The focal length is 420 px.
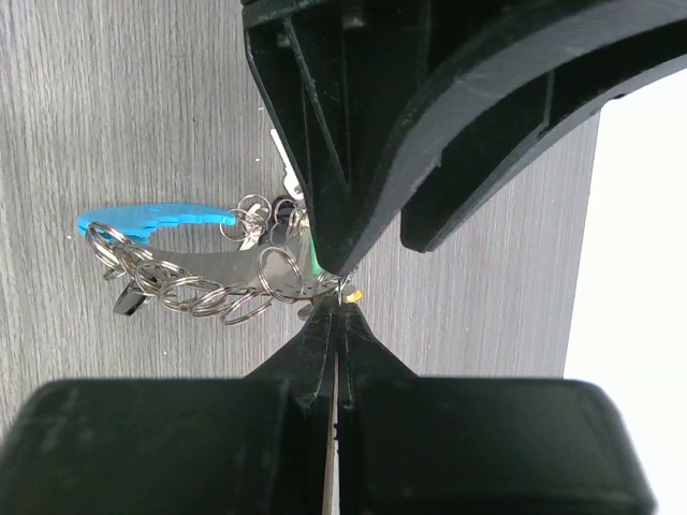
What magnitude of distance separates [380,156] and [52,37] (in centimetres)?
21.6

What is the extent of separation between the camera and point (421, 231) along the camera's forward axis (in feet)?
0.510

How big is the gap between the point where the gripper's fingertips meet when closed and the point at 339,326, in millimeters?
37

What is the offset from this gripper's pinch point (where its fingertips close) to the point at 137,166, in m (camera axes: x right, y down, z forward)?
(-0.120, -0.072, 0.099)

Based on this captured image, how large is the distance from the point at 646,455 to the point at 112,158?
2.486 feet

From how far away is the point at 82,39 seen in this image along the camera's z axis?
0.727ft

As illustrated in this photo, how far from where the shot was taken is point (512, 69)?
0.210 feet

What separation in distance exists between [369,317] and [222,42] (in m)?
0.245

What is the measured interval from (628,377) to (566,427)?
722mm

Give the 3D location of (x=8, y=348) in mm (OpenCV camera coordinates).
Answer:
(-182, 49, 225)

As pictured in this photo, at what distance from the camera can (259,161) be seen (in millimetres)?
293

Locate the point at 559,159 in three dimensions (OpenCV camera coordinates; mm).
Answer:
(275, -125, 536)

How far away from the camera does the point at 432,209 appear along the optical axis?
0.148 m

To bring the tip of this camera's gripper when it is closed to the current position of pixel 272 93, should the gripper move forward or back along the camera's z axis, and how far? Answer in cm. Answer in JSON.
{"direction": "back", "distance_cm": 3.3}

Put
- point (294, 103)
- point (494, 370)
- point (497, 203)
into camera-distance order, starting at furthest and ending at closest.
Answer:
point (494, 370)
point (497, 203)
point (294, 103)

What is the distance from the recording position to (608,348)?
630mm

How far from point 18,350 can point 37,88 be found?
0.140 meters

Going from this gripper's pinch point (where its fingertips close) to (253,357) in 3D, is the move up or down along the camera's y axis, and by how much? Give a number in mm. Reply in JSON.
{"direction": "down", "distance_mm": 58}

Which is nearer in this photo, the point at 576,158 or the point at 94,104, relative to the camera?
the point at 94,104

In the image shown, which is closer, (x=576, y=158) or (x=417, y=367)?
(x=417, y=367)

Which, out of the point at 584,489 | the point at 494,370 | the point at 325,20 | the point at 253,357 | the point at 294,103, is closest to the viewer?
the point at 584,489

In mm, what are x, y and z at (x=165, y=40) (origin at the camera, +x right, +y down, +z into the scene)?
(-106, -128, 245)

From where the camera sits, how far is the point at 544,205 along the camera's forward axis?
533 mm

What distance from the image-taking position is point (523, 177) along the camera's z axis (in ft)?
1.612

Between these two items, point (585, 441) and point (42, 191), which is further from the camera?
point (42, 191)

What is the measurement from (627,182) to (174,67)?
24.04 inches

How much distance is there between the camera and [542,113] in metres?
0.106
